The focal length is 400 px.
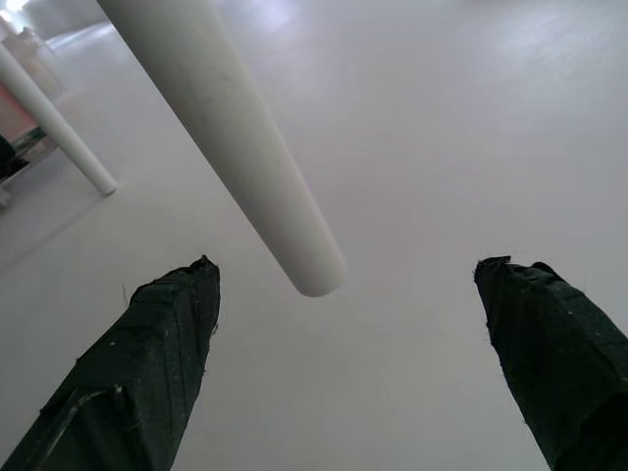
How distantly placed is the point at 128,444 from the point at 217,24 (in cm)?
8.4

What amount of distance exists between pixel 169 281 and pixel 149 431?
0.101 ft

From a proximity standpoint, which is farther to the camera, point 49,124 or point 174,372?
point 49,124

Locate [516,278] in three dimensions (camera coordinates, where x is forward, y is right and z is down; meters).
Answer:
(0.085, 0.044, 0.010)

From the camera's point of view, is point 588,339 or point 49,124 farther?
point 49,124

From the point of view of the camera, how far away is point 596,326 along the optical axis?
0.07m

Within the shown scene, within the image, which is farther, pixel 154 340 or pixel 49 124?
pixel 49 124

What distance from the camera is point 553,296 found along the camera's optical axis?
0.07m

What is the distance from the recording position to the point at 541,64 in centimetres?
33.2

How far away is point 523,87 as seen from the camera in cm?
32.0

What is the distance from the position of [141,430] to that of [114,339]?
15mm

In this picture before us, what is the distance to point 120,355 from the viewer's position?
63mm

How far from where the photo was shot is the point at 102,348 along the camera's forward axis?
64 millimetres

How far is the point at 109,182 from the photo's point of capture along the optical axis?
1.462 feet

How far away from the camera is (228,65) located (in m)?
0.09

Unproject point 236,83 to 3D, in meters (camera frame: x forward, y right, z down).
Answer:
(0.092, -0.018, -0.034)

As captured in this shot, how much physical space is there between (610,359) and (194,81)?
94 mm

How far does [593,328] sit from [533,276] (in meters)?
0.02

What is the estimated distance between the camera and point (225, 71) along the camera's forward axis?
9.0 cm

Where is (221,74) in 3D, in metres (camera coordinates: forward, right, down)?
(0.089, -0.021, -0.035)

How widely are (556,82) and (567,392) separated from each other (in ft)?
1.04
